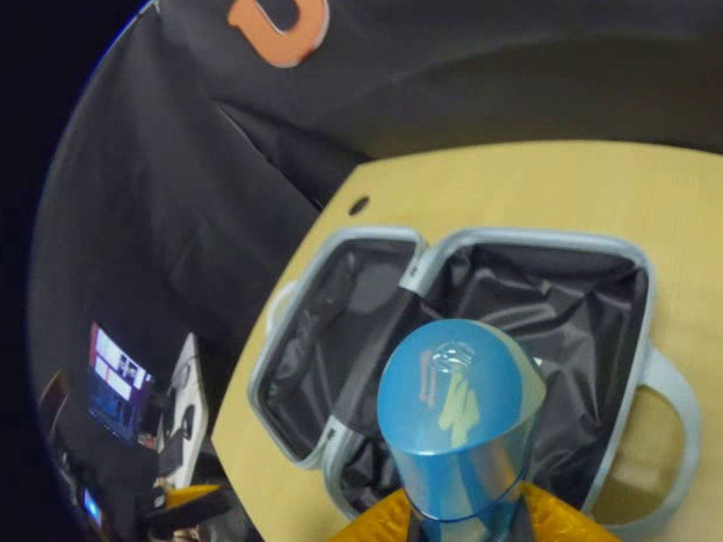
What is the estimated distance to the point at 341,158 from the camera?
731mm

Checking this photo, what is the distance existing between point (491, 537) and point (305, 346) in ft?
1.353

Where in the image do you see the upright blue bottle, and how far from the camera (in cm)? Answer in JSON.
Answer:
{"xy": [460, 414], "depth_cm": 6.8}

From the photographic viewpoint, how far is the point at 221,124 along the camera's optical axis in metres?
0.667

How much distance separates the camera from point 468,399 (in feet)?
0.227

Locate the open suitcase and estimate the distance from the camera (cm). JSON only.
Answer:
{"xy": [642, 276], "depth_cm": 24.7}

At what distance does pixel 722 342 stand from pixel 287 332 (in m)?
0.514

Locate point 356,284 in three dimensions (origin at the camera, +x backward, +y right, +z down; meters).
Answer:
(-0.505, -0.006, 0.020)

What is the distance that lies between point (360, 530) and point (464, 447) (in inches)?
2.75

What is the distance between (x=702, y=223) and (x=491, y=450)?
0.435 m

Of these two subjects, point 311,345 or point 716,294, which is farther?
point 311,345

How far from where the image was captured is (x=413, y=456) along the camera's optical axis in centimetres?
6.9

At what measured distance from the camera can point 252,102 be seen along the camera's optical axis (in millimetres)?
629

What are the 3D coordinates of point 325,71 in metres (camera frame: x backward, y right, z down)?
(-0.572, -0.086, -0.389)

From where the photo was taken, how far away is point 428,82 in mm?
573

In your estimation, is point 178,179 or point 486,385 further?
point 178,179

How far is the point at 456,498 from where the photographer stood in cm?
7.4

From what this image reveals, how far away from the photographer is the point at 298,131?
0.683m

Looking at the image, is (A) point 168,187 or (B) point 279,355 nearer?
(B) point 279,355
